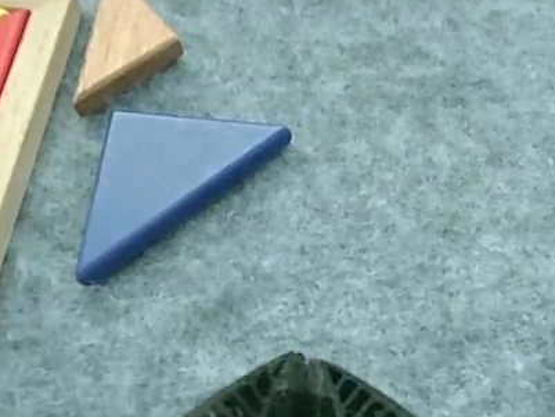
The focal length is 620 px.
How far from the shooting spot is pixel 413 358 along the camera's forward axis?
0.492 ft

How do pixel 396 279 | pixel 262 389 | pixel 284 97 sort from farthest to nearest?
pixel 284 97
pixel 396 279
pixel 262 389

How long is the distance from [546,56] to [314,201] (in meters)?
0.085

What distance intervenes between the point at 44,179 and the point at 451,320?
114 millimetres

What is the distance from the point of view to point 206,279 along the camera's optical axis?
16.2cm

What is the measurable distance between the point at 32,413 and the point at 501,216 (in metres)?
0.127

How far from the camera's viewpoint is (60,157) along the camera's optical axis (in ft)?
0.586

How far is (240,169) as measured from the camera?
0.166 m

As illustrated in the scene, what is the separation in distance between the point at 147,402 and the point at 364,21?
0.411ft

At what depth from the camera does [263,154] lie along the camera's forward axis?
0.168 m

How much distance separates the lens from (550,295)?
6.04 inches

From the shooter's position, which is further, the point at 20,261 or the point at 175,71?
the point at 175,71

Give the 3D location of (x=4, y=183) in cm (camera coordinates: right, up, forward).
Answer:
(-6.7, 0.6, 16.6)

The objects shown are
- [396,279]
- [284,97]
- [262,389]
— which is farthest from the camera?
[284,97]

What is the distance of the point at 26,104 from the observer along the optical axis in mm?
175

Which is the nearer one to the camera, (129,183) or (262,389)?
(262,389)

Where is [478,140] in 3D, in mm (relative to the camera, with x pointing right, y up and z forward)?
(57, 19, 174)

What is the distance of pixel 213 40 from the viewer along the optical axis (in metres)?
0.192

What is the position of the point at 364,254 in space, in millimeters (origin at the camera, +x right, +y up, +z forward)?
(23, -12, 162)

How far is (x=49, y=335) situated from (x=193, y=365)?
0.036m

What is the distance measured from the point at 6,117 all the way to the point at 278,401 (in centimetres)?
11.2

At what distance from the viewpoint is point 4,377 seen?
0.509 ft
